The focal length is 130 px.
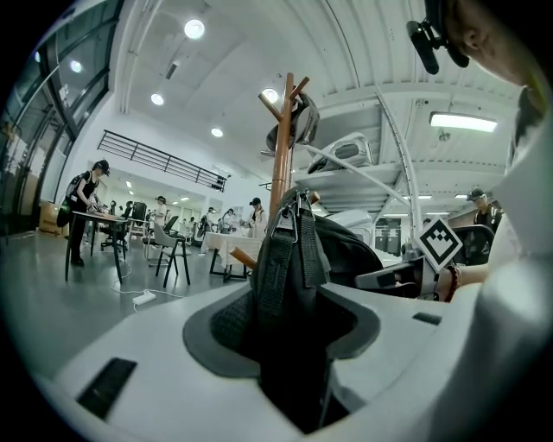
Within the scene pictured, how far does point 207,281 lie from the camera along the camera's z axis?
1730 mm

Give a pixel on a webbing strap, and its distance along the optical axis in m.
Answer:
[275,268], 0.091 m

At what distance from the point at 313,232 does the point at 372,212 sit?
1531 mm

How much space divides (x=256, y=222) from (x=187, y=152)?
4676 mm

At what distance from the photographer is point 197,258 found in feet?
9.291

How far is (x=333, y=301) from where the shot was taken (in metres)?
0.073

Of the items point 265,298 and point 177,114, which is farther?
point 177,114

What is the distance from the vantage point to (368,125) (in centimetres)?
64.1

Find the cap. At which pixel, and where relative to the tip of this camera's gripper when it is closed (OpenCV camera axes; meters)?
(294, 126), offset (0.035, -0.302, 0.197)

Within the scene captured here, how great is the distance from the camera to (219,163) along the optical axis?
567.9cm

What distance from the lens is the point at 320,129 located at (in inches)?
30.42

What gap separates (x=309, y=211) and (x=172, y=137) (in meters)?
6.102

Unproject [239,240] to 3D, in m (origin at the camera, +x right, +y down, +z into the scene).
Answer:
(-0.581, 0.330, 1.908)

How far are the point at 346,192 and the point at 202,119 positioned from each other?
205.77 inches

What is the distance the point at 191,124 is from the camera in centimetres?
360.5

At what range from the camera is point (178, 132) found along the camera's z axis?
3718mm

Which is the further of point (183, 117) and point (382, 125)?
point (183, 117)

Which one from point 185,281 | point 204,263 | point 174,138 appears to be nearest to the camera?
point 185,281

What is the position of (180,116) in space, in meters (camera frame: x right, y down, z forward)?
(-3.350, -3.514, 3.116)
